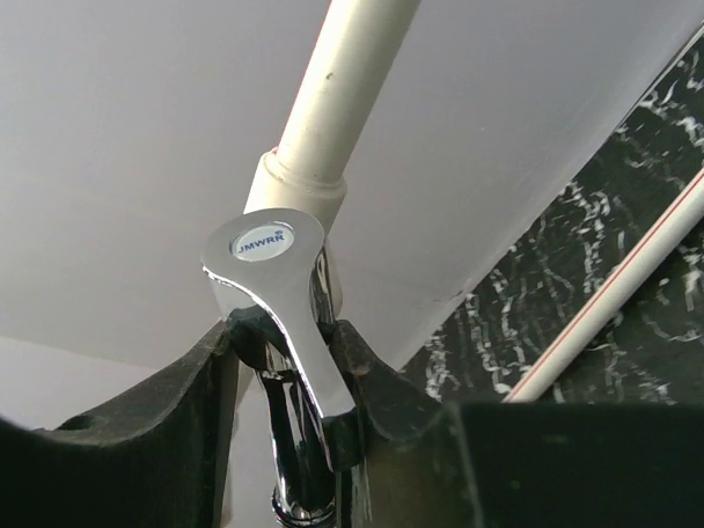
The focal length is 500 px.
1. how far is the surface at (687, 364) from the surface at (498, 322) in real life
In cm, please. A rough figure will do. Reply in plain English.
The surface at (498, 322) and the surface at (687, 364) sit about 26 centimetres from each other.
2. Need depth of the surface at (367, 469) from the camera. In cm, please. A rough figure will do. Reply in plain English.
The surface at (367, 469) is at a depth of 8 centimetres.
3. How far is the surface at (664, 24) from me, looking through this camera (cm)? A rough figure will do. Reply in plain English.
Seen from the camera, the surface at (664, 24) lies at a depth of 54 centimetres.
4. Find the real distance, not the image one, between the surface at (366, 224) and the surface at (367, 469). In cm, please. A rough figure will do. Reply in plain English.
distance from the surface at (366, 224) to the surface at (367, 469) is roughly 62 centimetres
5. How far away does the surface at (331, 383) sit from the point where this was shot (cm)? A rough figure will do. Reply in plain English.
The depth of the surface at (331, 383) is 11 centimetres.
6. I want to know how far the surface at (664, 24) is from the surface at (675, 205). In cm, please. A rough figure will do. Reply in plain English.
As the crow flies, the surface at (664, 24) to the surface at (675, 205) is 21 centimetres.
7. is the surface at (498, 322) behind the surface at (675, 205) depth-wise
Yes.
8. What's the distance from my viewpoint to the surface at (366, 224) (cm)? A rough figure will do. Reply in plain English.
The camera is separated from the surface at (366, 224) by 69 centimetres.
